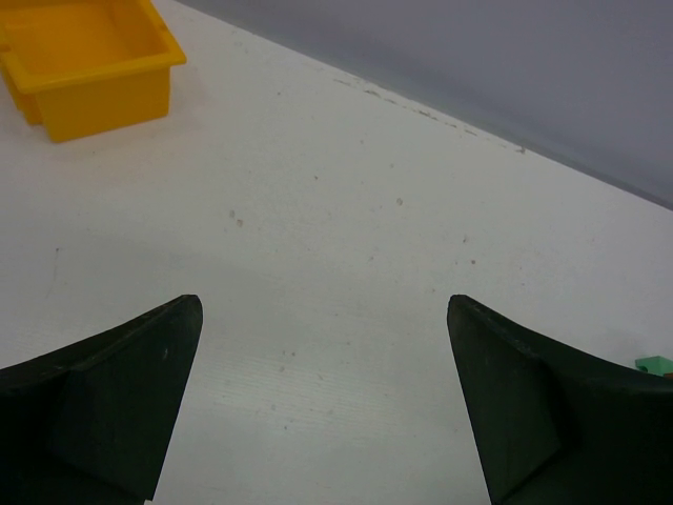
> Forward gap along the tool axis between gripper tips and the yellow bin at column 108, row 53? Give it in mm. Just the number.
332
> Horizontally speaking, is the yellow bin right of the tool tip?
No
